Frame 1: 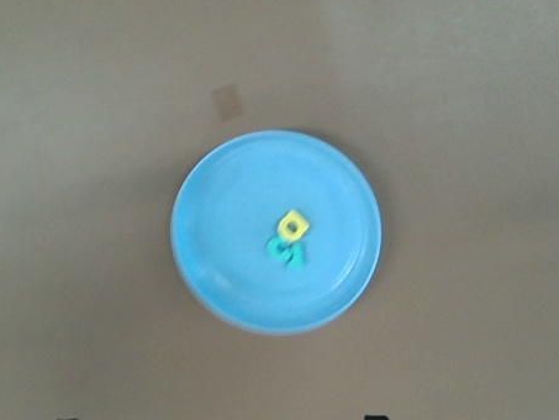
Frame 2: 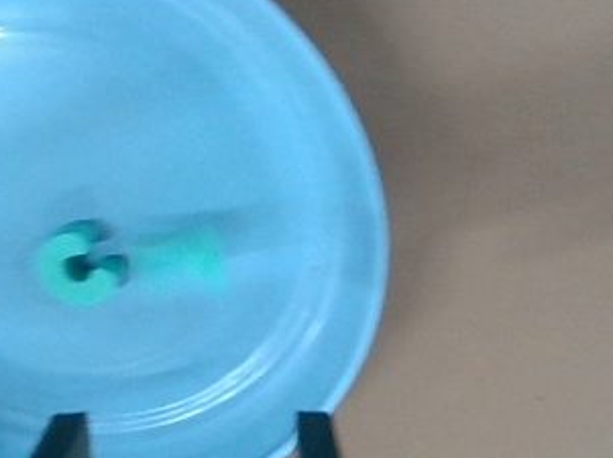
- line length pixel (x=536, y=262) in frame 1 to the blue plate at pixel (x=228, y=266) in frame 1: 29.5 centimeters
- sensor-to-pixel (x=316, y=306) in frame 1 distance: 47.5 centimeters
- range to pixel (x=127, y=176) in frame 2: 22.5 centimeters
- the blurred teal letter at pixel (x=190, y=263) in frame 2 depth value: 23.8 centimeters
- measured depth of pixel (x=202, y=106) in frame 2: 21.2 centimeters
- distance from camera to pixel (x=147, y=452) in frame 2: 26.4 centimeters
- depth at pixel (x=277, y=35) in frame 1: 43.4 centimeters
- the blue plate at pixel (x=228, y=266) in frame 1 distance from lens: 47.8 centimeters
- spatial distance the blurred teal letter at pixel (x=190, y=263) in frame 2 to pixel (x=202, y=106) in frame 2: 5.1 centimeters
